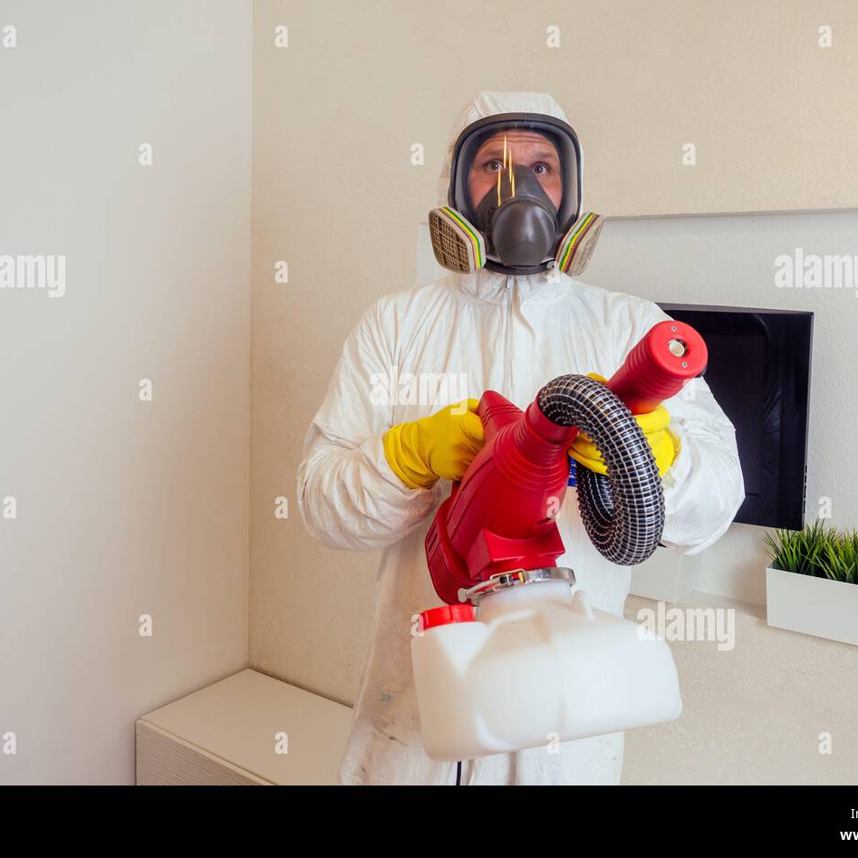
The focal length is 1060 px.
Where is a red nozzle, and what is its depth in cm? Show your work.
Position in the image: (659, 365)
Edge pixels: (621, 400), (697, 332)
Size in pixels = sqrt((697 - 621)^2 + (400 - 332)^2) = 102 px
Physical size ≈ 11.1 cm
Distance from the camera = focal length * physical size / size in pixels = 1060 * 11.1 / 102 = 115.4 cm
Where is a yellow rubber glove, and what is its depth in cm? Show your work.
Position in the image: (650, 433)
Edge pixels: (570, 449), (679, 438)
Size in pixels = sqrt((679 - 570)^2 + (449 - 438)^2) = 110 px
Physical size ≈ 14.3 cm
Distance from the camera = focal length * physical size / size in pixels = 1060 * 14.3 / 110 = 137.8 cm
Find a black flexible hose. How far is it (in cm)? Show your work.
Position in the image: (625, 461)
Edge pixels: (575, 376), (643, 560)
Size in pixels = sqrt((643 - 575)^2 + (560 - 376)^2) = 196 px
Physical size ≈ 22.2 cm
Distance from the camera = focal length * physical size / size in pixels = 1060 * 22.2 / 196 = 120.1 cm
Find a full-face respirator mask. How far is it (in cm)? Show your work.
Position in the image: (514, 207)
Edge pixels: (449, 270), (578, 145)
Size in pixels = sqrt((578 - 449)^2 + (270 - 145)^2) = 180 px
Physical size ≈ 28.2 cm
Distance from the camera = focal length * physical size / size in pixels = 1060 * 28.2 / 180 = 166.1 cm
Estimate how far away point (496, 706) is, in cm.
115.7
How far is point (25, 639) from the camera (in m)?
2.502
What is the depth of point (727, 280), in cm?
231.2
